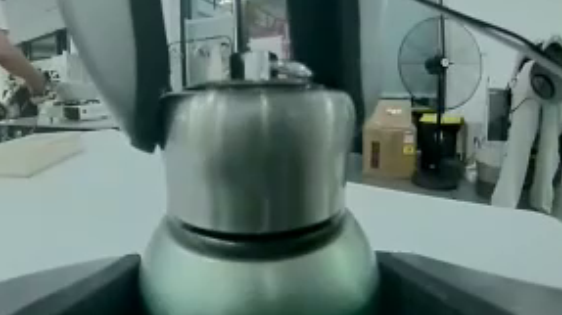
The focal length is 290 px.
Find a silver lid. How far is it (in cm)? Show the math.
Pixel: (251, 153)
Edge pixels: (258, 83), (258, 233)
Size in the image = 233 − 83 = 150 px
Physical size ≈ 3.4 cm
Depth = focal length × physical size ÷ size in the image = 290 × 3.4 ÷ 150 = 6.6 cm
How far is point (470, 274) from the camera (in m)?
0.062
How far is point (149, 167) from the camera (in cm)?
51.9
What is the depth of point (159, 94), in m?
0.066
